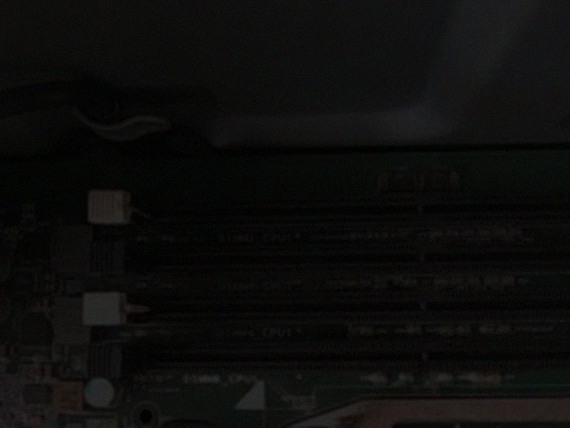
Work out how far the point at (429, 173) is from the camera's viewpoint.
Approximately 17.0 cm

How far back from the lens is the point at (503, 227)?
Approximately 16.7 cm

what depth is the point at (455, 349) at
Approximately 16.4 cm

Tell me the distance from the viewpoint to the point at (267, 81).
Approximately 14.3 cm

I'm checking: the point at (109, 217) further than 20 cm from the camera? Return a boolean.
False

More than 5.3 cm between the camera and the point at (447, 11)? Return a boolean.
True

